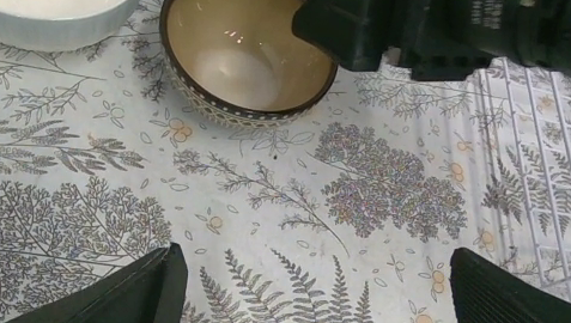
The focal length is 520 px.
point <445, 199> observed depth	39.3 cm
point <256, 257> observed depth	32.4 cm
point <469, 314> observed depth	12.3 cm
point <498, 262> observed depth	38.3 cm
